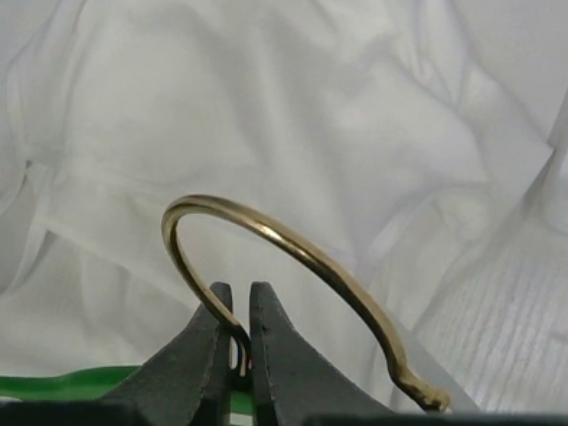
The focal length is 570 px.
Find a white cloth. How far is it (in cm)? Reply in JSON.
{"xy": [302, 81], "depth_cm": 29.4}
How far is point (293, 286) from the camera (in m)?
0.285
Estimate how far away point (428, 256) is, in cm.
27.4
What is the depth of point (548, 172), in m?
0.264
